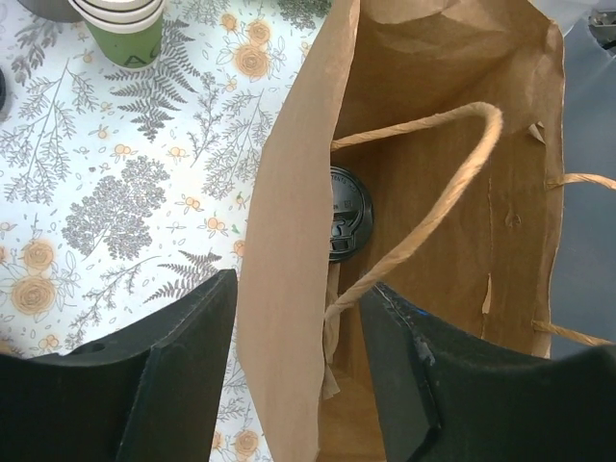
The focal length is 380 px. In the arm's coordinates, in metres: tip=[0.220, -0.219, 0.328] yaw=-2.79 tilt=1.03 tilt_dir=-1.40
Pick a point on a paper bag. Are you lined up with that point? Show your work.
Paper bag: pixel (388, 63)
Spot straight below the gripper: (221, 281)
Offset right in the image ~ 0.081 m
Offset up in the image ~ 0.145 m
Image right, in the arm's axes = (cos(yaw), sin(yaw)) = (cos(-2.79), sin(-2.79)) = (-0.939, -0.344)
Image up, in the arm's axes = (-sin(yaw), cos(yaw)) = (0.344, -0.939)
Move = offset right * image right + offset up * image up = 0.081 * (-0.939, -0.344) + 0.145 * (0.344, -0.939) = (-0.026, -0.164) m
Goal = tip + move = (0.220, -0.219) + (-0.026, -0.164) = (0.194, -0.383) m
Length of the move = sqrt((-0.026)**2 + (-0.164)**2) = 0.166 m
Lined up (within 0.02 m)? 0.166 >= 0.02, so no
